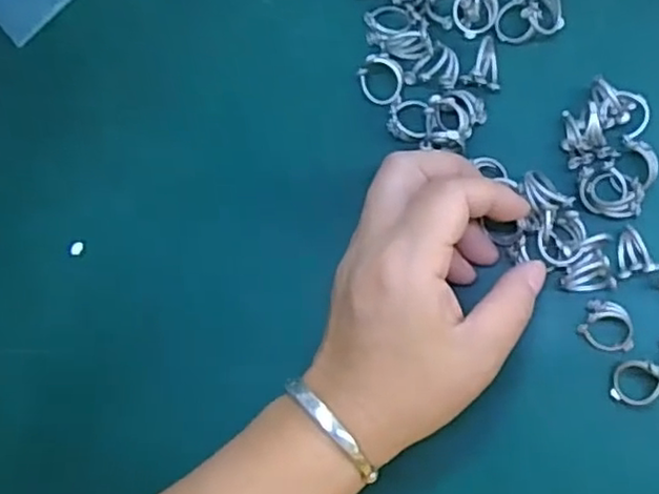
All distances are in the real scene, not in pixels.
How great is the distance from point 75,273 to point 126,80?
0.10 meters

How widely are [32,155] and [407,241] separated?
0.717ft

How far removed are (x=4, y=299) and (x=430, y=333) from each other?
228 mm

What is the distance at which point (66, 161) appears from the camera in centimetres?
37.0

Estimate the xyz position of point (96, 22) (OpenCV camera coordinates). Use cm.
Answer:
(-11.6, -11.5, 37.8)

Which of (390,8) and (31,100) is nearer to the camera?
(390,8)

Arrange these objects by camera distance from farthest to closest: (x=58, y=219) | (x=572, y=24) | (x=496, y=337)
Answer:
(x=58, y=219) > (x=572, y=24) > (x=496, y=337)

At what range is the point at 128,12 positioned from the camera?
0.38 metres

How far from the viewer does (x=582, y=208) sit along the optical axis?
293mm

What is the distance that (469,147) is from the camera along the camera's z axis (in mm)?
312

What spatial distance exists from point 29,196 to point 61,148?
0.03 meters

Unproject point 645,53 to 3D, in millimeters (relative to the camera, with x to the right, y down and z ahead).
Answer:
(148, -90, 303)

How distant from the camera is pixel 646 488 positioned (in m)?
0.27

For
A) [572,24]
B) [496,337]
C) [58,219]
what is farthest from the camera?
[58,219]

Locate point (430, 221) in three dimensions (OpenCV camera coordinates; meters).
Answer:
(0.039, -0.010, 0.256)

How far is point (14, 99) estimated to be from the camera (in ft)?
1.25

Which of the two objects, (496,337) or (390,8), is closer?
(496,337)

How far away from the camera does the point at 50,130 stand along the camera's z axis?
0.38 m

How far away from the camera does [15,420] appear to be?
1.213 ft

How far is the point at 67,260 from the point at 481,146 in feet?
0.69

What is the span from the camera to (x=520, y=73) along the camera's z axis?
0.32m

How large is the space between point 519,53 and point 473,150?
0.05 meters
